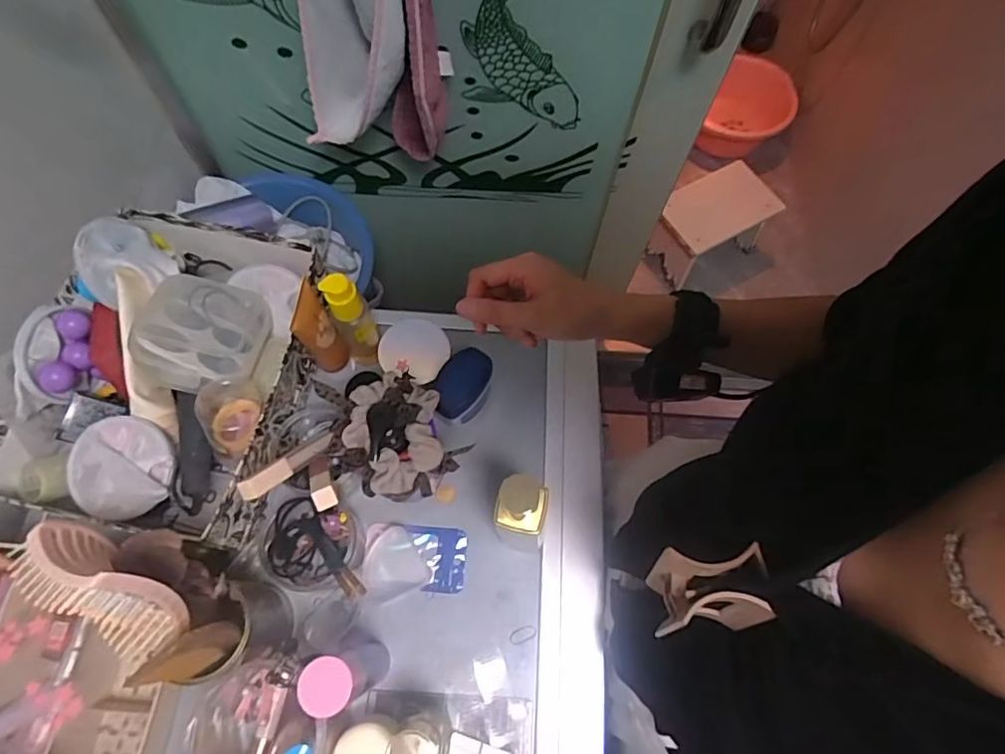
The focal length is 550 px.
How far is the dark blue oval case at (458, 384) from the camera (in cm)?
54.3
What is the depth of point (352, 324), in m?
0.53
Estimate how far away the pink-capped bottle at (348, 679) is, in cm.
43.0
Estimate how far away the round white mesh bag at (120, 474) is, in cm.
49.6
